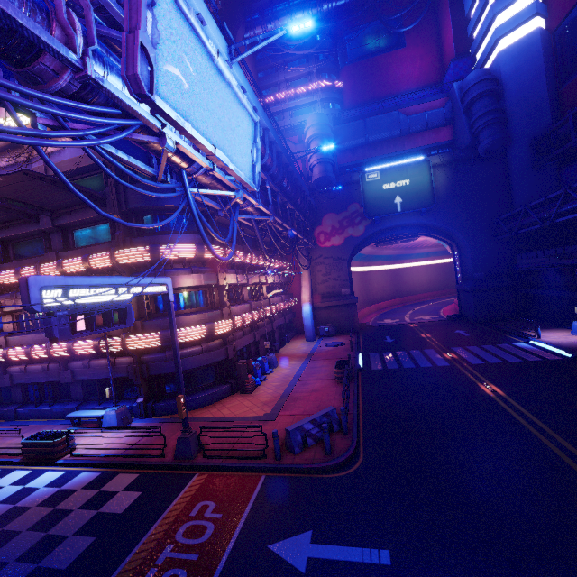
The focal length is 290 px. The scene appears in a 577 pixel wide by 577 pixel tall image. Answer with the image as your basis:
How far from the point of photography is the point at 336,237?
3488cm

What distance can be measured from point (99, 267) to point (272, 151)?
1258 centimetres

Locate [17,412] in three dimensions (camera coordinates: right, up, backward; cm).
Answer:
(-1743, -798, -1856)

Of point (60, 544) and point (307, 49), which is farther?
point (307, 49)

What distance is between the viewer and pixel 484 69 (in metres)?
28.7

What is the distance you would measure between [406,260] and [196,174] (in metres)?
59.7

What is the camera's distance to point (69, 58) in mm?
5168

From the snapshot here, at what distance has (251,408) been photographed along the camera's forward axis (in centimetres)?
1554

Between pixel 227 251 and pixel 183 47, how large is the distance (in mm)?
12496

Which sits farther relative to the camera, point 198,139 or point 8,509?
point 8,509

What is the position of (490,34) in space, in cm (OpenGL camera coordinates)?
(2207, 2767, -3145)

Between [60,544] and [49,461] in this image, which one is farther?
[49,461]

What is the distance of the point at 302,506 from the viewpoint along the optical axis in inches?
332

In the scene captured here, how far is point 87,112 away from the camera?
680 cm

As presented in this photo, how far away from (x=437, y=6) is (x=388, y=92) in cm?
1195

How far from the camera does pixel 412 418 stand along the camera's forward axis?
1267cm

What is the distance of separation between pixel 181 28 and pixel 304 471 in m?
13.5

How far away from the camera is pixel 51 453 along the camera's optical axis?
41.7ft

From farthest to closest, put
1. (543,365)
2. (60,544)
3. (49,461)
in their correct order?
1. (543,365)
2. (49,461)
3. (60,544)

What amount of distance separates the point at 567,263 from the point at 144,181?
21.5m

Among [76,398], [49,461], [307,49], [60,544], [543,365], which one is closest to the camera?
[60,544]

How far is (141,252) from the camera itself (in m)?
15.4

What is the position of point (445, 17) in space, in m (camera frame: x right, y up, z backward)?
(20.64, 35.54, -37.84)
